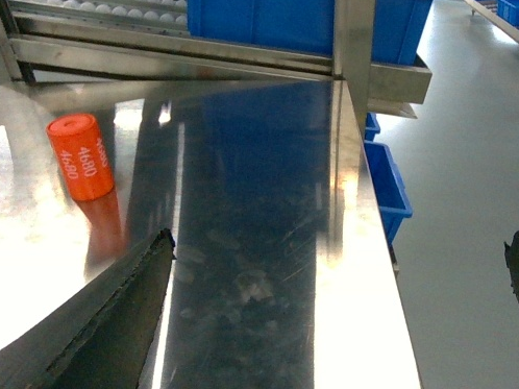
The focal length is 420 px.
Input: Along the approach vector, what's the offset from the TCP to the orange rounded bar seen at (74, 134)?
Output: Approximately 28.0 cm.
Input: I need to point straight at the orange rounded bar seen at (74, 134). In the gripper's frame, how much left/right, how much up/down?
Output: Left by 23.7 cm, down by 12.4 cm.
